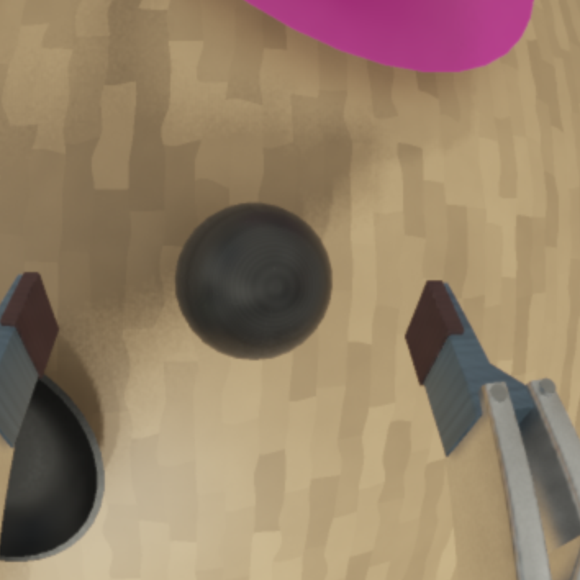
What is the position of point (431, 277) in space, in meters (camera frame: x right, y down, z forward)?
(0.072, -0.005, 0.220)

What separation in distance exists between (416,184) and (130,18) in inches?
6.20

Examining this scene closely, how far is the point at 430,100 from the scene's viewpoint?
214 mm

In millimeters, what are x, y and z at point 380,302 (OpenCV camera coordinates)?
(43, 6, 211)

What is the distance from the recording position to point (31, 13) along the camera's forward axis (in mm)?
147

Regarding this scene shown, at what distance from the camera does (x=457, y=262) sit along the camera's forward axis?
0.225 m

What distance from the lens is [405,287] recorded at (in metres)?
0.215

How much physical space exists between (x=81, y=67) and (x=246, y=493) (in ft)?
0.680

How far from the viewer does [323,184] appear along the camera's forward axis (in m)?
0.197

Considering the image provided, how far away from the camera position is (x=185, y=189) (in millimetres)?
178

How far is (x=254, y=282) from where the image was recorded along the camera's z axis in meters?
0.133

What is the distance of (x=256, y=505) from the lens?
200 mm

